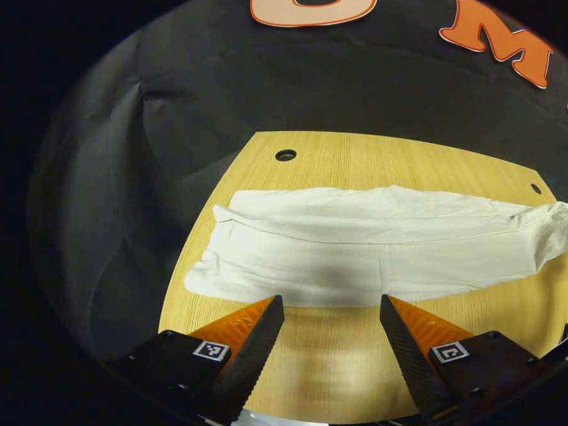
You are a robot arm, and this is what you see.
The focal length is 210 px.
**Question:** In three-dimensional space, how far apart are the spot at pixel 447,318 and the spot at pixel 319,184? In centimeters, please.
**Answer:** 34.1

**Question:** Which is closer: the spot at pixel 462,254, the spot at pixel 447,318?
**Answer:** spot at pixel 447,318

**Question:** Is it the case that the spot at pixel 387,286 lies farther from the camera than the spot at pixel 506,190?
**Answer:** nope

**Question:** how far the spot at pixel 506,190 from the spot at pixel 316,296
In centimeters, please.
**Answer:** 54.8

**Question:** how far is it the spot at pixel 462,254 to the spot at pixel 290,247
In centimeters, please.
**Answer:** 27.6

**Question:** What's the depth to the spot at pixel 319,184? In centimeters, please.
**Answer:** 38.3

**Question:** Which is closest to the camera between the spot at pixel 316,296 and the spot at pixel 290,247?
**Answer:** spot at pixel 316,296

